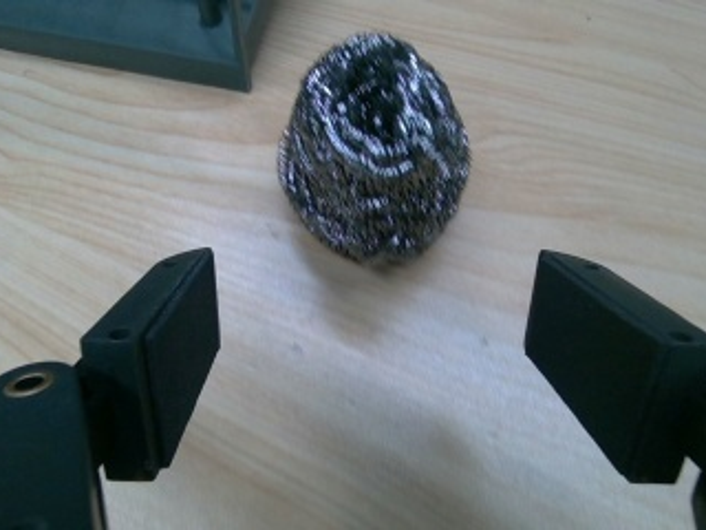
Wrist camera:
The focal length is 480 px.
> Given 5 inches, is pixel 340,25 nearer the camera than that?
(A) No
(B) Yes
(A) No
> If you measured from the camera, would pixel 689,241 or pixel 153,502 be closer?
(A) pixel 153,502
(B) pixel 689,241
(A) pixel 153,502
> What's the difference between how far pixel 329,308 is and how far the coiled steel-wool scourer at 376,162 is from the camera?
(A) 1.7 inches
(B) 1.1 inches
(B) 1.1 inches
